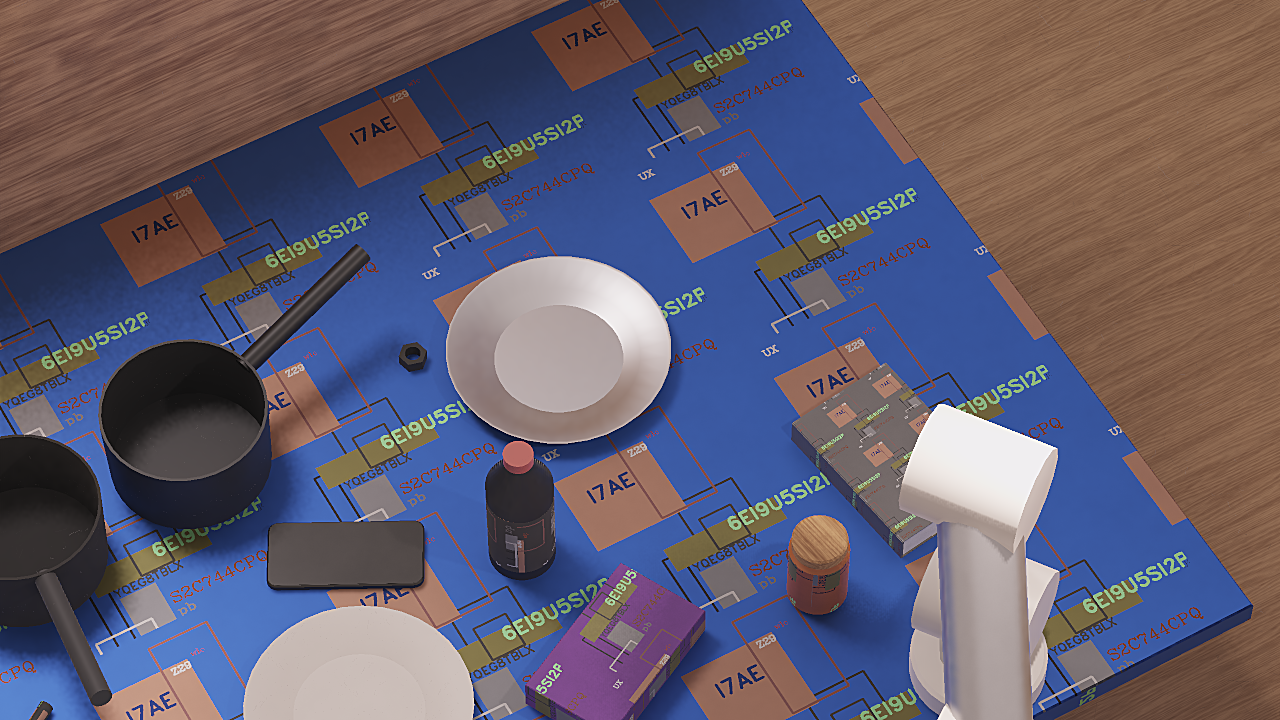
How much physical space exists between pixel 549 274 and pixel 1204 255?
3.745 feet

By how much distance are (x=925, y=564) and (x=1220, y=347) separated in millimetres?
1042

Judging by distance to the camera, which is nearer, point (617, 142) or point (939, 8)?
point (617, 142)

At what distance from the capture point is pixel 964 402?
4688 millimetres

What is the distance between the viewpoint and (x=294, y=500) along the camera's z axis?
4.624 metres

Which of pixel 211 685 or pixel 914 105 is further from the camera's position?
pixel 914 105

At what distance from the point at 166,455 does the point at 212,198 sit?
1.071 ft

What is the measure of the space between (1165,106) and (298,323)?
1.509 metres

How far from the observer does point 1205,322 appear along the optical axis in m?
5.532

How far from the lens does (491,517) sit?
4499 mm

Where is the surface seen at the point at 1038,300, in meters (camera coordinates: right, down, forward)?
(0.484, -0.072, 5.550)

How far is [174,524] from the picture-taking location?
15.087ft

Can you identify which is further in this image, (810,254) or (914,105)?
(914,105)

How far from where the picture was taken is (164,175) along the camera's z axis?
4.839 metres

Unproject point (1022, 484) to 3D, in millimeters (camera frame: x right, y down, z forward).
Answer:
(339, 110, 4052)

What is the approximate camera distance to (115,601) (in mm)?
4558

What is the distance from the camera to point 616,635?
176.85 inches
